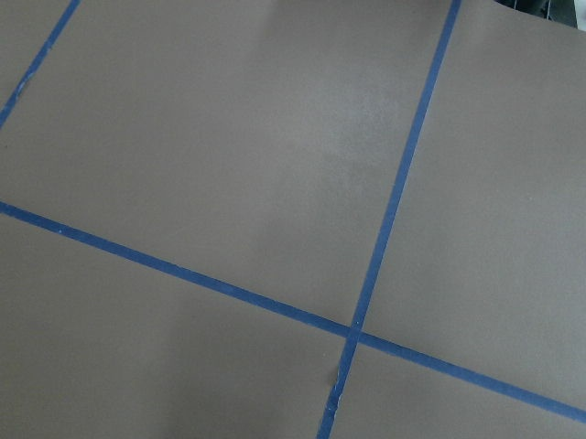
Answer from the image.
closer to viewer the spot at pixel (x=101, y=394) vs the spot at pixel (x=452, y=88) - The spot at pixel (x=101, y=394)
point-to-point distance the spot at pixel (x=295, y=322)–the spot at pixel (x=268, y=273) - 5.0 cm
closer to viewer the spot at pixel (x=268, y=273) vs the spot at pixel (x=535, y=66) - The spot at pixel (x=268, y=273)
Distance (the spot at pixel (x=452, y=88), the spot at pixel (x=101, y=394)) - 45.0 cm
true distance the spot at pixel (x=535, y=66) to the spot at pixel (x=228, y=261) - 39.0 cm
the spot at pixel (x=418, y=354) z-depth - 37.5 cm
lens-to-spot at pixel (x=295, y=322) distance - 38.0 cm
